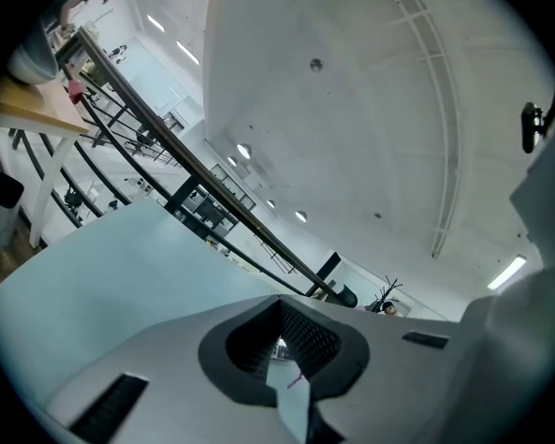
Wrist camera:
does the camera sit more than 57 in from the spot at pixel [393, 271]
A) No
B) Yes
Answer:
B)
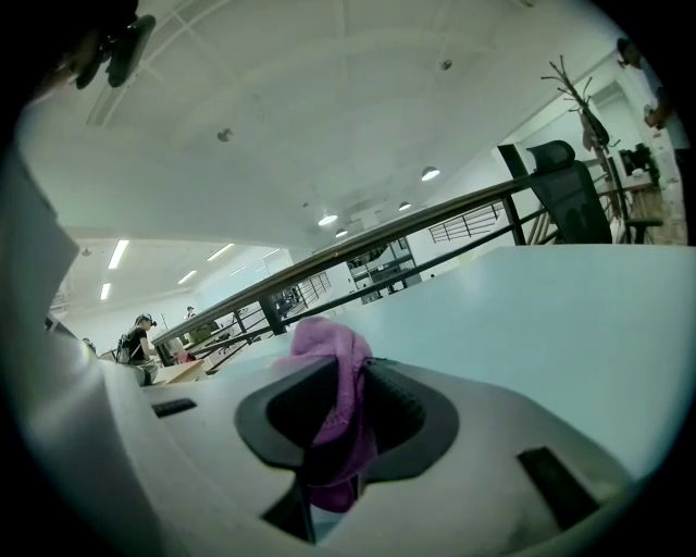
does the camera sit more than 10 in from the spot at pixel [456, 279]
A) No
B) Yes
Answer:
B)
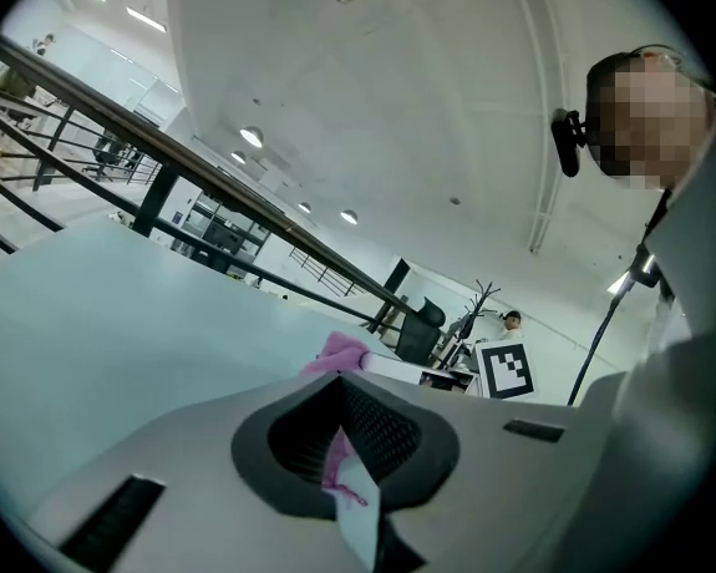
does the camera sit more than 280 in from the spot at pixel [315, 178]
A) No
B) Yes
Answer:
A)
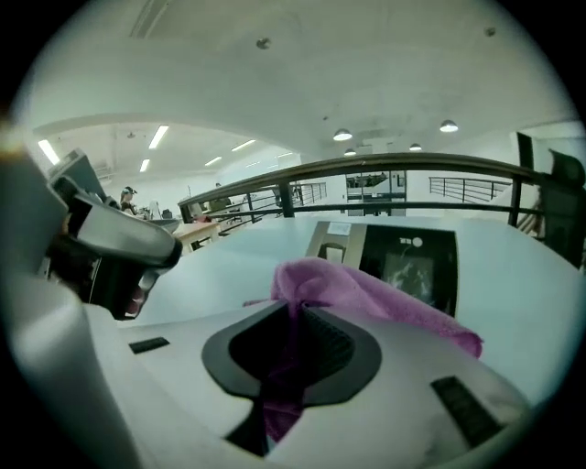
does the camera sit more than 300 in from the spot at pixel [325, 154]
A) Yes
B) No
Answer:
B)
